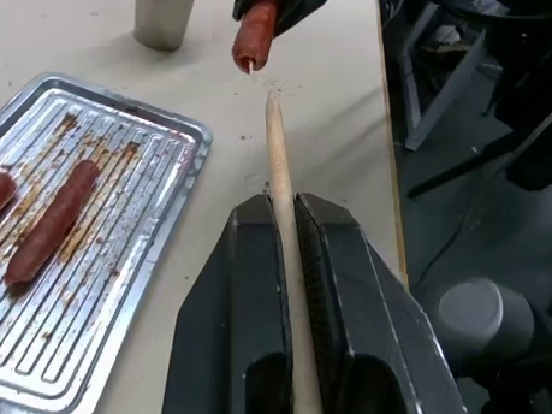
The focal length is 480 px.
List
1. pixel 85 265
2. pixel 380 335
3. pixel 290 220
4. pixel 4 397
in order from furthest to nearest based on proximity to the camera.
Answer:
pixel 85 265, pixel 4 397, pixel 290 220, pixel 380 335

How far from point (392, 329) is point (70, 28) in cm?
45.7

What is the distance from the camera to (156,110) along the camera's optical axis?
36.4 cm

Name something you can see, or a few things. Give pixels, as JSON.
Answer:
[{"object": "wooden skewer", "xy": [289, 249]}]

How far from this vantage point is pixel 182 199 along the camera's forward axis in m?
0.32

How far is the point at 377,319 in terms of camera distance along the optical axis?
0.07 m

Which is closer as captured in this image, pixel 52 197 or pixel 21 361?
pixel 21 361

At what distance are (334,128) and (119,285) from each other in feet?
0.82

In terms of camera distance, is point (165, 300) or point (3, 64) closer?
point (165, 300)

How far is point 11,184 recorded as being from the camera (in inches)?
11.02

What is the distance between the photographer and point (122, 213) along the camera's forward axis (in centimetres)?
29.9

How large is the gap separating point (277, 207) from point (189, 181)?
0.24 metres

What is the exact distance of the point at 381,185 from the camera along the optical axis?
1.300 ft

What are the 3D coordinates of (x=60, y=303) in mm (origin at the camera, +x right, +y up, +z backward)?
(-114, -51, -248)

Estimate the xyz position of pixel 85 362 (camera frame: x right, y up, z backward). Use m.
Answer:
(-0.093, -0.076, -0.231)

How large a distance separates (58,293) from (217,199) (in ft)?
0.41

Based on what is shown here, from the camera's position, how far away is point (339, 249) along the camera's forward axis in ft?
0.24

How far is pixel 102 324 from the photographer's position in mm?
247
